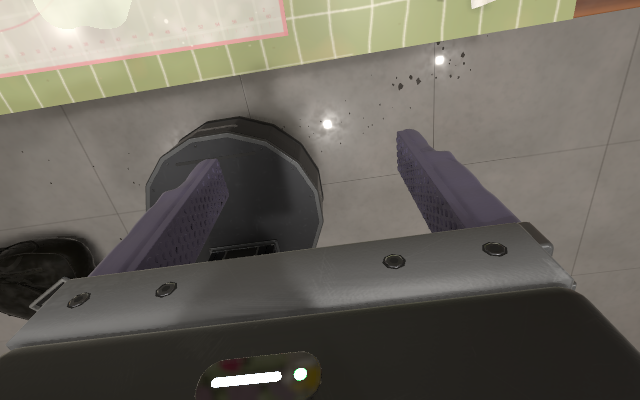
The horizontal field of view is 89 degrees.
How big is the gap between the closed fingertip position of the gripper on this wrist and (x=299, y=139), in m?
1.054

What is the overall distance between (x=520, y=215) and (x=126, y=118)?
1.604m

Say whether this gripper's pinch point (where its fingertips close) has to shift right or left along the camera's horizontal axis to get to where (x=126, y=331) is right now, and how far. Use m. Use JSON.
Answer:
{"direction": "left", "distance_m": 0.031}

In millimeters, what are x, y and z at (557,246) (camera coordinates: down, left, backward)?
(208, -1065, -1458)

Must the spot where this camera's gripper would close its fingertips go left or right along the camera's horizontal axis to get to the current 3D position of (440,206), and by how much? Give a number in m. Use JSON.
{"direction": "right", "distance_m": 0.049}

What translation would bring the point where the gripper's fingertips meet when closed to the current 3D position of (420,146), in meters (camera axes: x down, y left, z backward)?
(-0.004, -0.052, 0.035)

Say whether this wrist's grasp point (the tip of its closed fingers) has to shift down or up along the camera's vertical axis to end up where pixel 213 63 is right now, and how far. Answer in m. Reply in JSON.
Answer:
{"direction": "up", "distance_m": 0.146}

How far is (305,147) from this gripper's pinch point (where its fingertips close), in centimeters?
106.3

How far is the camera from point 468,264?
0.065 m

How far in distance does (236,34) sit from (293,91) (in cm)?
77.6

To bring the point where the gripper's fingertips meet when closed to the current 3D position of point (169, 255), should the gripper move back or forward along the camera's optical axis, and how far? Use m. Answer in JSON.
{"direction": "back", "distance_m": 0.064}

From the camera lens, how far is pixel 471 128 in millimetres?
1200

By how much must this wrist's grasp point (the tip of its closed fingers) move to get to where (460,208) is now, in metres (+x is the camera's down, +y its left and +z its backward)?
(0.023, -0.050, 0.083)

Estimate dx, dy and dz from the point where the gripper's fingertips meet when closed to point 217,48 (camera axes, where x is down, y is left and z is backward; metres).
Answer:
(-0.161, 0.116, -0.203)

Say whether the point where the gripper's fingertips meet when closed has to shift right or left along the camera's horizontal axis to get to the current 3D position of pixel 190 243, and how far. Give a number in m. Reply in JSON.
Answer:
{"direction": "left", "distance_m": 0.048}

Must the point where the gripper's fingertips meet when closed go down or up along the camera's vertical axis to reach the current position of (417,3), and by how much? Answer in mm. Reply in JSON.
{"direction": "up", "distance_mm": 202}

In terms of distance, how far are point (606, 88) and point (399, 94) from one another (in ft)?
2.366

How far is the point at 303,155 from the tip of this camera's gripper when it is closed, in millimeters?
930

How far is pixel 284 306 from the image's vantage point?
0.205ft

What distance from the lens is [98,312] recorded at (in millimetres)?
69
